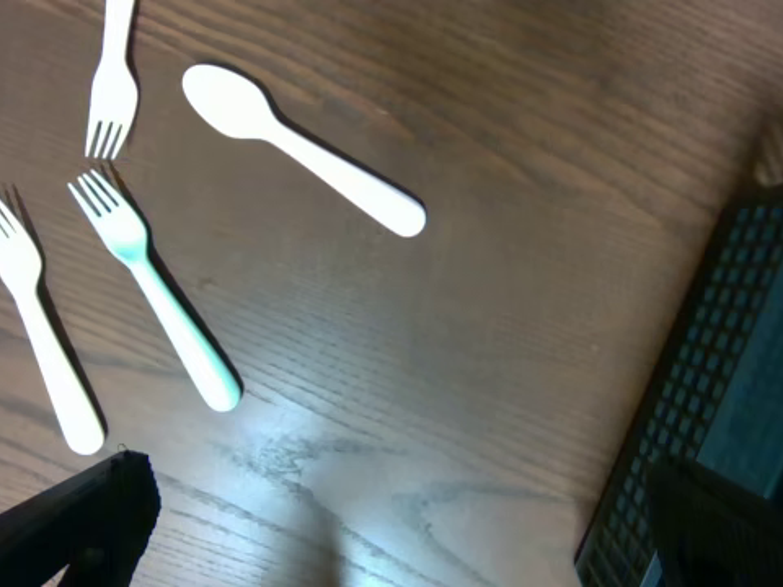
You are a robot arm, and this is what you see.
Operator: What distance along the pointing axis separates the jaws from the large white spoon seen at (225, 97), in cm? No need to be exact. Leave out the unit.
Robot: 26
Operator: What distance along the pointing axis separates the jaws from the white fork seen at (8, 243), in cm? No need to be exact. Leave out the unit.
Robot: 22
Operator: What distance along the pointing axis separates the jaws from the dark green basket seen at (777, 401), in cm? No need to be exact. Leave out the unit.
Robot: 20
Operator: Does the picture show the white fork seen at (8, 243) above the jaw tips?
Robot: Yes.
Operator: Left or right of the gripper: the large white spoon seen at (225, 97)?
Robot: left
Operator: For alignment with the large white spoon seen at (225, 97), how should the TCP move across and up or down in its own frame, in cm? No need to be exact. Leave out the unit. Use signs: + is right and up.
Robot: [-10, 4]
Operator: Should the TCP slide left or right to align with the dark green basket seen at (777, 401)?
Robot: right
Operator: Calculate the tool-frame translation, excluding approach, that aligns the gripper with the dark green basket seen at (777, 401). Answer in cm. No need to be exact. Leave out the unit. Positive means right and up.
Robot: [24, -13]
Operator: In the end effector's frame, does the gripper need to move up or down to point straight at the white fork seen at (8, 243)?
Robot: down
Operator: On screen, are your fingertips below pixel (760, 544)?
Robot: No.
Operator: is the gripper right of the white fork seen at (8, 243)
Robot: Yes.
